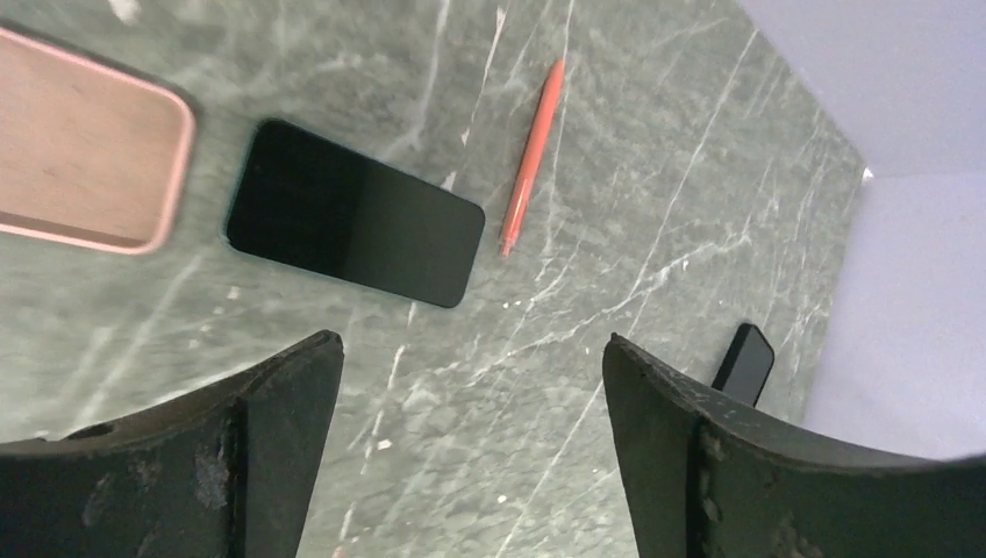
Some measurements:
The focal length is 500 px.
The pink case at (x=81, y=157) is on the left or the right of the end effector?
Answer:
left
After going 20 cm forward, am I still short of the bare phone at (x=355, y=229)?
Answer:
no
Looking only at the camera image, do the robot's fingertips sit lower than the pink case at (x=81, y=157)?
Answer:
yes
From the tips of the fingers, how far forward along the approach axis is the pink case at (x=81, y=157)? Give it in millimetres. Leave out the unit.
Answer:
93
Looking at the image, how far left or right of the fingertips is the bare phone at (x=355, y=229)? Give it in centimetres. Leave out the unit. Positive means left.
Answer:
+7.0
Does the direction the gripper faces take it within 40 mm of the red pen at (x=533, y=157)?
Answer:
no
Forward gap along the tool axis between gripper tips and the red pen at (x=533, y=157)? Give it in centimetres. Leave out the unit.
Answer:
20.2
